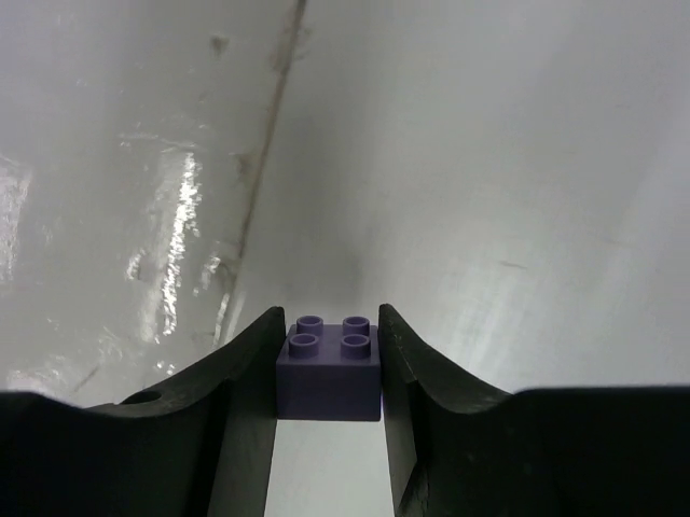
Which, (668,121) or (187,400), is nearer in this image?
(187,400)

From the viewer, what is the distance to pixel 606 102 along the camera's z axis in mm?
157

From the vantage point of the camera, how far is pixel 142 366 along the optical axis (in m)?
0.19

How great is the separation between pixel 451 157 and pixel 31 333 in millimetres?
196

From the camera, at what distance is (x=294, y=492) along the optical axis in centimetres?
20.4

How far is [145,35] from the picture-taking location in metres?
0.16

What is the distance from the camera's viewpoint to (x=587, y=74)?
0.510 ft

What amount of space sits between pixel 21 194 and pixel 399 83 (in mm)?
159

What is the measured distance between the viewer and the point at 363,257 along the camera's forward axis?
17.5cm

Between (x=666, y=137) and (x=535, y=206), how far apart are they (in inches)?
2.11

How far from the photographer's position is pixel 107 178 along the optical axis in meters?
0.17

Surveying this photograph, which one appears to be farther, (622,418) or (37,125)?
(37,125)

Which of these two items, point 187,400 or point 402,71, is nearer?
point 187,400

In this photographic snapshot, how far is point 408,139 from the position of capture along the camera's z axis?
0.16 metres

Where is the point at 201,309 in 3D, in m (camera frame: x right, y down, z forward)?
(-0.062, 0.021, 0.182)

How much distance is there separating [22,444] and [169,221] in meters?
0.15

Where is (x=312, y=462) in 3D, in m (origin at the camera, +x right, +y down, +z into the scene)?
(-0.017, 0.095, 0.199)

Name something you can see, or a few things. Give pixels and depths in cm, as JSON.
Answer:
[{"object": "purple four-stud brick", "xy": [329, 375], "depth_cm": 12.0}]
